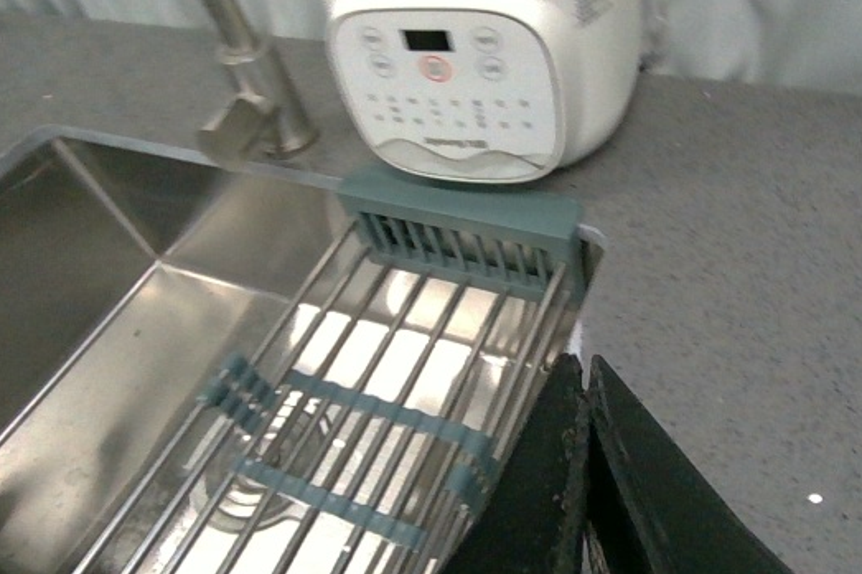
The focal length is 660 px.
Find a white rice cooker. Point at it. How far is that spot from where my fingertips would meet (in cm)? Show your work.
Where the fingertips would meet: pixel (577, 375), depth ≈ 10.2 cm
White rice cooker: pixel (472, 33), depth ≈ 36.9 cm
Forward = object depth - fingertip depth = 36.9 - 10.2 = 26.7 cm
Right of the fingertips ≈ -3.2 cm
Down from the fingertips ≈ -14.3 cm
Distance = √(forward² + right² + down²) = √(26.7² + (-3.2)² + (-14.3)²) = 30.5 cm
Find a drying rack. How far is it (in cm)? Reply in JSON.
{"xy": [396, 396], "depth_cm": 47.1}
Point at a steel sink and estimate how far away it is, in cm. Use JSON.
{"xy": [84, 281], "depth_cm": 69.5}
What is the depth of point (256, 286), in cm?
70.5
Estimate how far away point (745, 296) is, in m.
0.39
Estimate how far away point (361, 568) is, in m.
0.40
